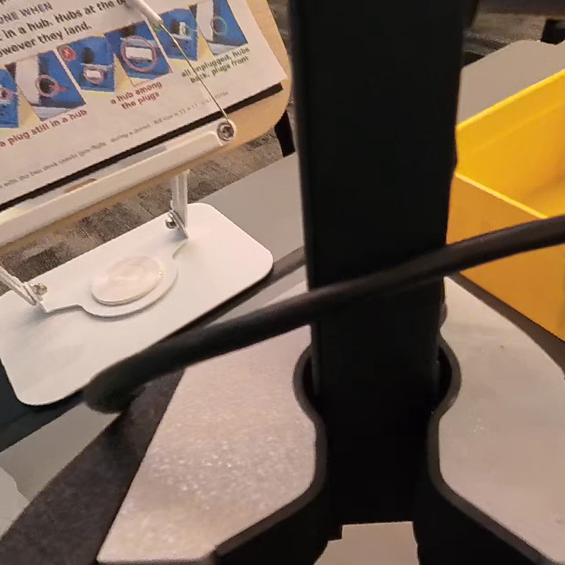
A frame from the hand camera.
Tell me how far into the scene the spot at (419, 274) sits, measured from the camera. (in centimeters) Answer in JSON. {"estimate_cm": 7.0}
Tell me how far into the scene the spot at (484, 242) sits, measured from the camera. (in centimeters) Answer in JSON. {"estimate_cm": 7.0}
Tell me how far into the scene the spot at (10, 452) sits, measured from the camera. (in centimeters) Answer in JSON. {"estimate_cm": 38.5}
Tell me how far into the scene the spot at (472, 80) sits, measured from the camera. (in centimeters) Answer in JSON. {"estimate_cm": 66.3}
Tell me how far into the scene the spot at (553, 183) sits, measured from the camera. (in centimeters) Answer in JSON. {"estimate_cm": 45.4}
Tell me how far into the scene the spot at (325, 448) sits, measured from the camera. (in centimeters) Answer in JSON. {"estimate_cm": 7.7}
